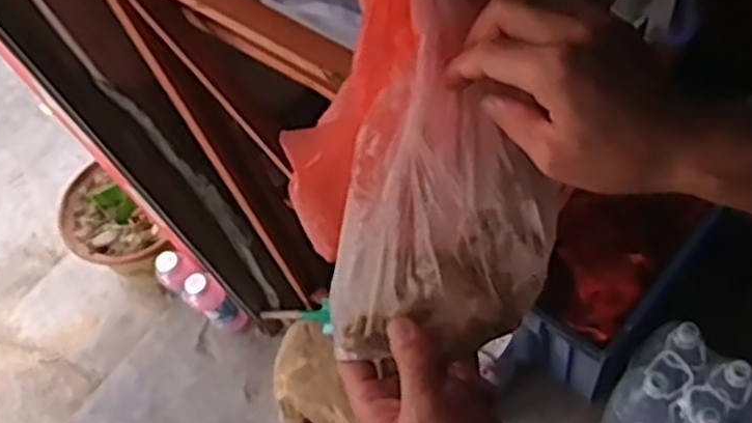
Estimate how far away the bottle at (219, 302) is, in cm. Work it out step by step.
Endpoints: (188, 276), (239, 332)
Actual span ≈ 15.7 cm
Apparent span = √((239 − 188)² + (332 − 276)²) = 76 px
Focal length ≈ 780 px
Distance from the camera = focal length × actual span / apparent span = 780 × 15.7 / 76 = 161.1 cm
